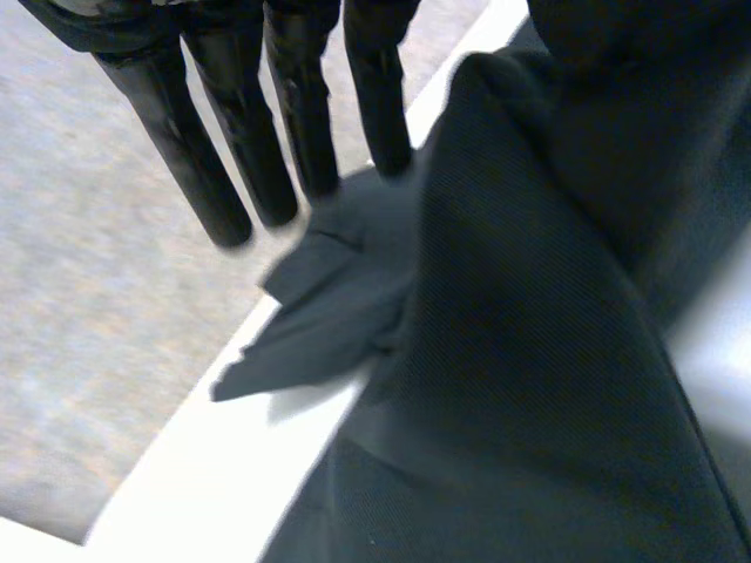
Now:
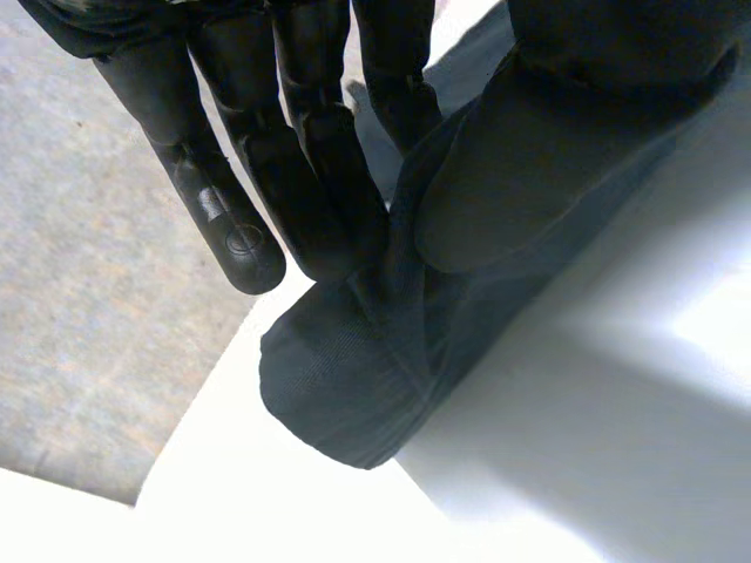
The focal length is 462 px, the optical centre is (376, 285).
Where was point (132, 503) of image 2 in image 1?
[80, 542]
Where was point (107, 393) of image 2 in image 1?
[68, 418]
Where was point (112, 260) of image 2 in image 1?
[89, 277]
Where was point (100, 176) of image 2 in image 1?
[86, 189]
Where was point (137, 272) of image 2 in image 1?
[115, 291]
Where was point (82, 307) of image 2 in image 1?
[52, 324]
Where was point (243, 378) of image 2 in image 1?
[212, 412]
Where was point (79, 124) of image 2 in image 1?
[70, 136]
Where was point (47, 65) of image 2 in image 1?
[44, 75]
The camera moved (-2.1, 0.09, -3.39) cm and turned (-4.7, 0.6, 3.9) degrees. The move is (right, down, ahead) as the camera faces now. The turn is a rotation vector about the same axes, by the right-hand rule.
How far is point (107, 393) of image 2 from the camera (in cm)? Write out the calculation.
In image 1: (68, 418)
Lens distortion: small
Without the rotation = (68, 418) rotated by (4.7, -0.6, -3.9) degrees = (76, 399)
Disparity in x = 76 - 107 = -31 px
Pixels from centre = 76 - 376 = -300 px
Depth = (focal length × move right - pixels from centre × move ahead) / disparity = (462 × (-2.1) - (-300) × (-3.39)) / (-31) = (-970.2 - 1017) / (-31) = -1987.2 / (-31) = 64.1 cm
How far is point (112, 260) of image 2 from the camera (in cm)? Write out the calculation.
In image 1: (89, 277)
Lens distortion: small
Without the rotation = (89, 277) rotated by (4.7, -0.6, -3.9) degrees = (80, 259)
Disparity in x = 80 - 112 = -32 px
Pixels from centre = 80 - 376 = -296 px
Depth = (focal length × move right - pixels from centre × move ahead) / disparity = (462 × (-2.1) - (-296) × (-3.39)) / (-32) = (-970.2 - 1003.44) / (-32) = -1973.64 / (-32) = 61.7 cm
